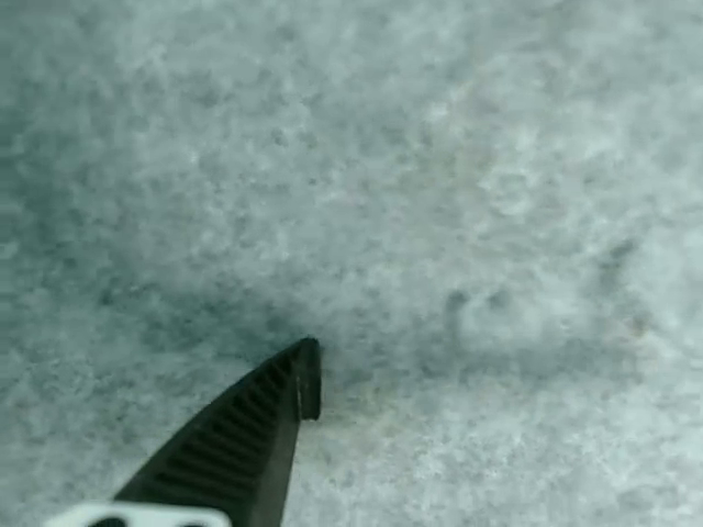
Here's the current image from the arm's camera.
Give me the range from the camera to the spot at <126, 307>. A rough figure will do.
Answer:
Around 11 centimetres.
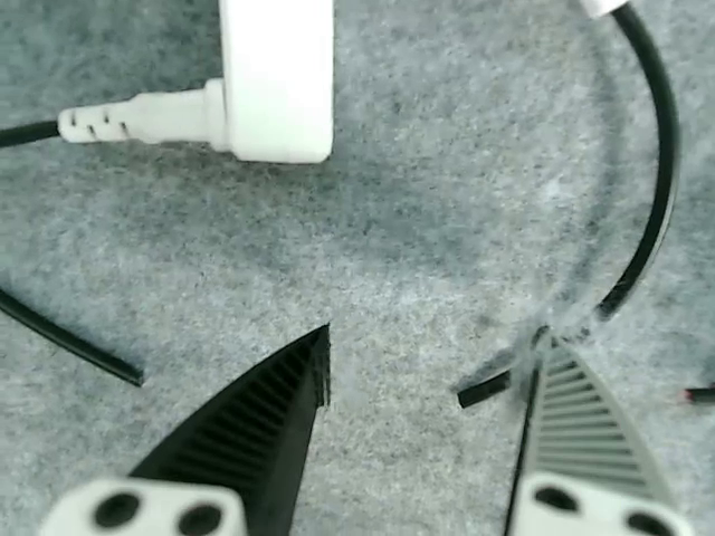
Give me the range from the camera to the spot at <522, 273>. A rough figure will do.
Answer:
Around 14 centimetres.
